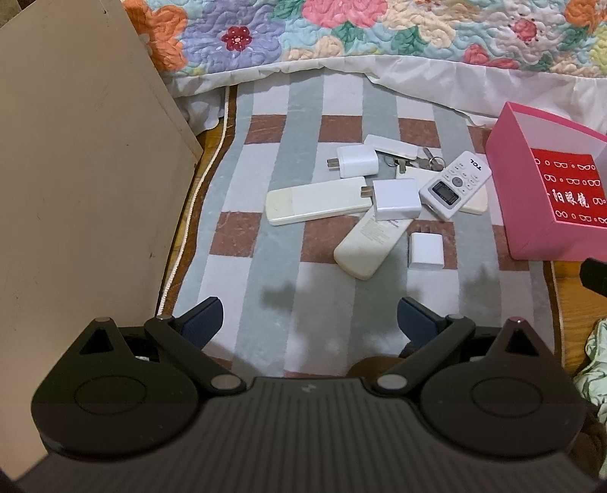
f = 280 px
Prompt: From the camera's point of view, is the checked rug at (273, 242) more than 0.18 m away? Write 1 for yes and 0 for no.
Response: 1

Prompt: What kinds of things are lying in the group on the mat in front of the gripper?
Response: Remote controls, white plug chargers and keys

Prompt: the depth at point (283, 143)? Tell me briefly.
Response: 0.456 m from the camera.

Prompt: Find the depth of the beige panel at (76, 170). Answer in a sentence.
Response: The beige panel at (76, 170) sits about 0.215 m away.

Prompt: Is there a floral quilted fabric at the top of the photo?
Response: Yes, there is

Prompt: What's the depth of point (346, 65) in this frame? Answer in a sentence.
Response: I'd estimate 0.427 m.

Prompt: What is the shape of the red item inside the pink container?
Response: Rectangular

